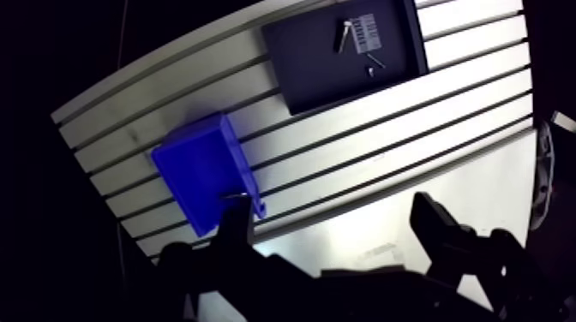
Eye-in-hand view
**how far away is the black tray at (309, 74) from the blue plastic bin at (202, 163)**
My estimate is 20.8cm.

